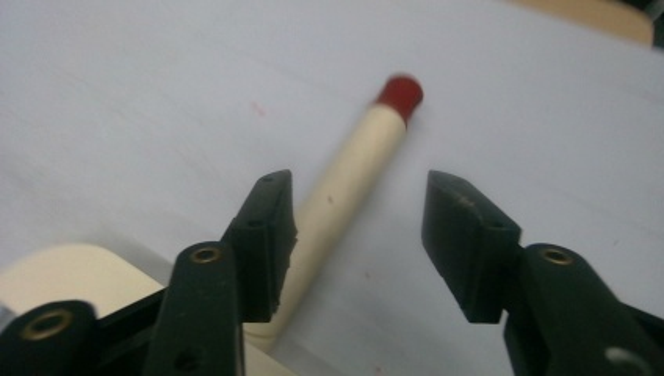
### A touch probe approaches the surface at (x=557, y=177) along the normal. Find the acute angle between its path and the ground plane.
90 degrees

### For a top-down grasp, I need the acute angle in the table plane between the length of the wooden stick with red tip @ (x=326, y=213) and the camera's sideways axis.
59 degrees

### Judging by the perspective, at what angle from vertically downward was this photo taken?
30 degrees

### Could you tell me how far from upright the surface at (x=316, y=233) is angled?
85 degrees

